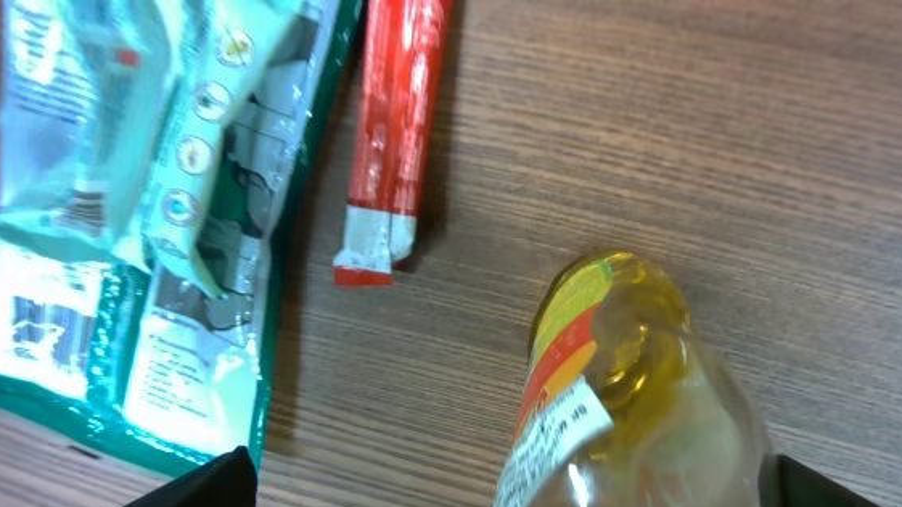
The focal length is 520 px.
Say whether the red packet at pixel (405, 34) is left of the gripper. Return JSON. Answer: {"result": true}
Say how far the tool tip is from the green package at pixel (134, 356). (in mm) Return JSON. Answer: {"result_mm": 213}
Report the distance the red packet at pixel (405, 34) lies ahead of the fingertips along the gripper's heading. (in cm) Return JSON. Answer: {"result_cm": 12.9}
